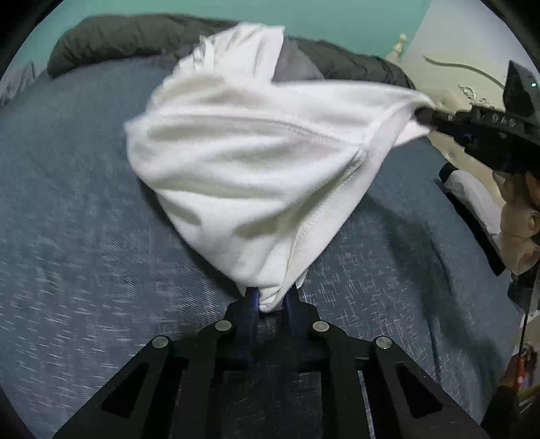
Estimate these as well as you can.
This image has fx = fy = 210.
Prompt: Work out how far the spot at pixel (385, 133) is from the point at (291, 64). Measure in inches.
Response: 14.3 in.

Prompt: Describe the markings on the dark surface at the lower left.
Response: Faint, mottled lighter patches

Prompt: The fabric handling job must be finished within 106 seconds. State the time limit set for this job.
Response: The job must be finished within 106 seconds.

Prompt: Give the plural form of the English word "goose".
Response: The plural of "goose" is "geese".

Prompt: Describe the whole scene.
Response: A piece of white fabric is held up over a dark grey, cloth-covered surface. A black gripper at the bottom pinches one end of it, while another black robotic arm at the right holds a different part.

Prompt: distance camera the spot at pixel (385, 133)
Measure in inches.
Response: 3.9 in.

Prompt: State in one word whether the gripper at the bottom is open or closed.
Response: Closed

